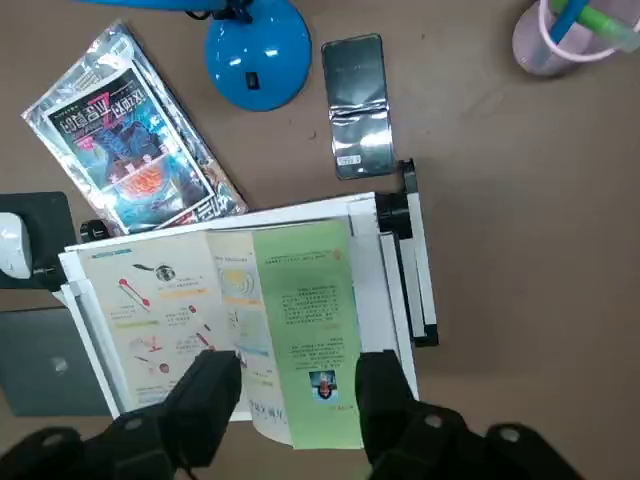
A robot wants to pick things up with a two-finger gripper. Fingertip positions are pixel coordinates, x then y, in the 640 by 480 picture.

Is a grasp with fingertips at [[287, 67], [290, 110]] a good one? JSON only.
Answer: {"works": false, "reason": "misses"}

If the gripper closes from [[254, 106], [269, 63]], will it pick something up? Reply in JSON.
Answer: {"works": true}

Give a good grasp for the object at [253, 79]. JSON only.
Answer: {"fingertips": [[251, 100], [267, 66]]}

